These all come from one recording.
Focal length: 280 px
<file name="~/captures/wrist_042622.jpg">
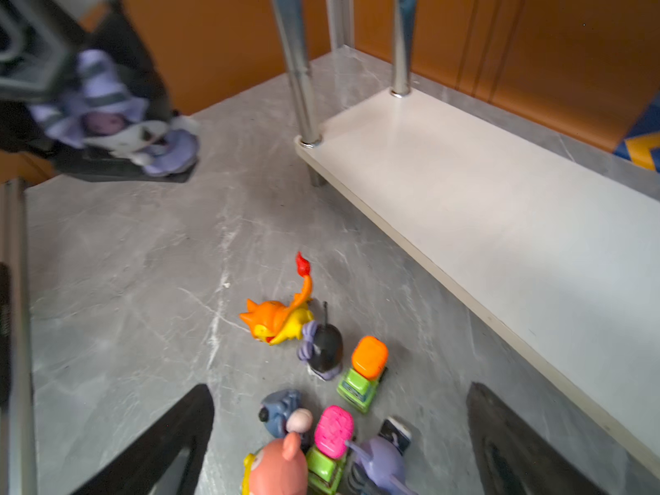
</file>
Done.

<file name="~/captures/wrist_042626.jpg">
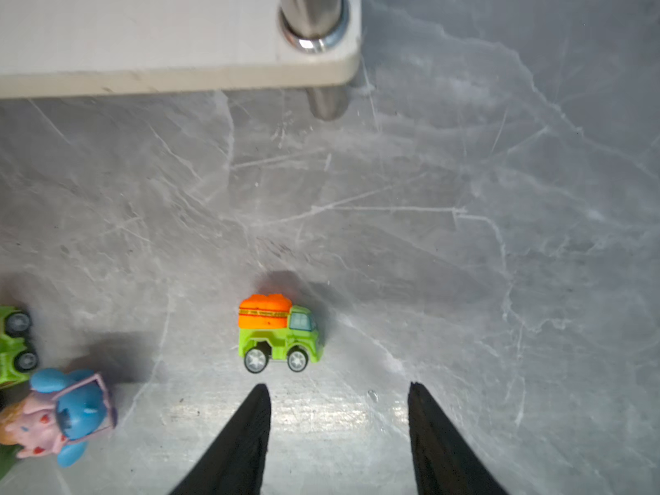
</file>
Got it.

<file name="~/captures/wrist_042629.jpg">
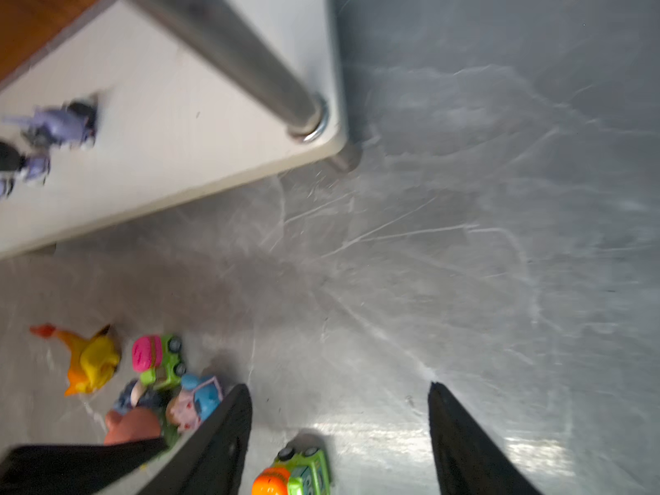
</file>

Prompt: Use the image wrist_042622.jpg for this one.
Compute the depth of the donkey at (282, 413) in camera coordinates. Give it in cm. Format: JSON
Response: {"answer_cm": 21.7}

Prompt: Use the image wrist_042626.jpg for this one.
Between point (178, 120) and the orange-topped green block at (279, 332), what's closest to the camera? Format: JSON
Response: {"answer": "orange-topped green block at (279, 332)"}

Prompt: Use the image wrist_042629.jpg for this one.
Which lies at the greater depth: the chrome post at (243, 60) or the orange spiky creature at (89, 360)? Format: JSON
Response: {"answer": "orange spiky creature"}

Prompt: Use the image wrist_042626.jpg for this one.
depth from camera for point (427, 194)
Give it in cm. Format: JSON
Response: {"answer_cm": 17.7}

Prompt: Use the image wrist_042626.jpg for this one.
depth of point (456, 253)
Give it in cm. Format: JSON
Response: {"answer_cm": 17.5}

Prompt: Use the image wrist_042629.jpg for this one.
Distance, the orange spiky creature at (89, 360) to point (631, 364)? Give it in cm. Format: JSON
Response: {"answer_cm": 44.2}

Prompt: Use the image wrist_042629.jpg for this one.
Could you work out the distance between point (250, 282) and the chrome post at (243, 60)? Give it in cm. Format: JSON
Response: {"answer_cm": 18.6}

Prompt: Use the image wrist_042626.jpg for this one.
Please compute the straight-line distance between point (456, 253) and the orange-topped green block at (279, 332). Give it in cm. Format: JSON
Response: {"answer_cm": 11.7}

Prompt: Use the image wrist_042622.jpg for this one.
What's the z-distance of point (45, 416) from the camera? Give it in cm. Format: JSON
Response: {"answer_cm": 27.1}

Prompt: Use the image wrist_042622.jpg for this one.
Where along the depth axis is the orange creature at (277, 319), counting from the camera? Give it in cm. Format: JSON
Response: {"answer_cm": 25.2}

